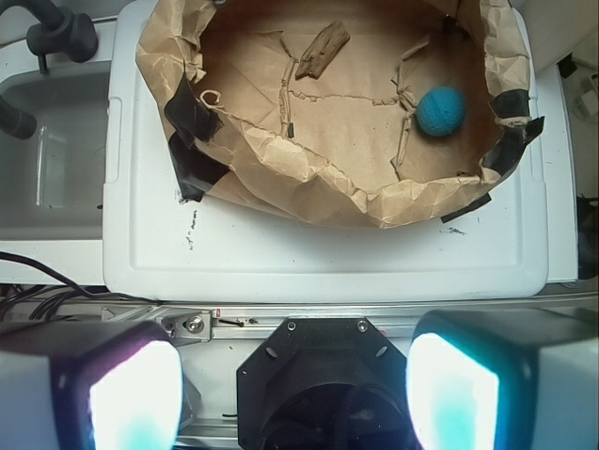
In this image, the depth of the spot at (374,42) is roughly 30 cm.
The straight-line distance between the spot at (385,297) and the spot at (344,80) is 21 cm.
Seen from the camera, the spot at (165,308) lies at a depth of 28 cm.
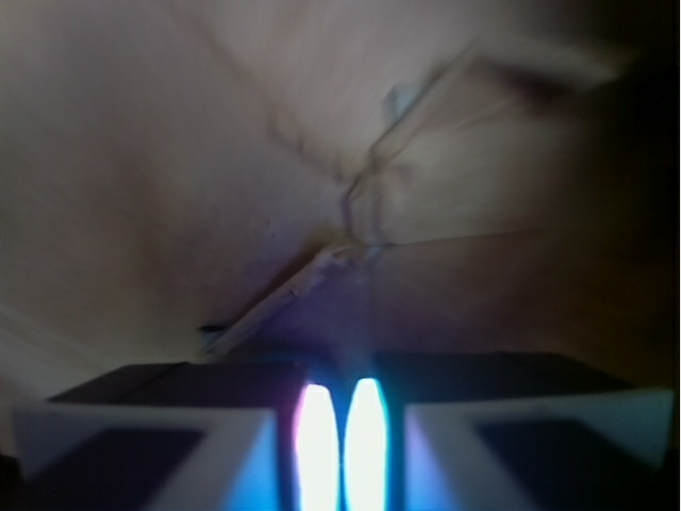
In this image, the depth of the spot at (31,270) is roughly 9 cm.
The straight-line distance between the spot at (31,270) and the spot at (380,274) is 9 cm.
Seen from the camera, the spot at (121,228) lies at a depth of 9 cm.
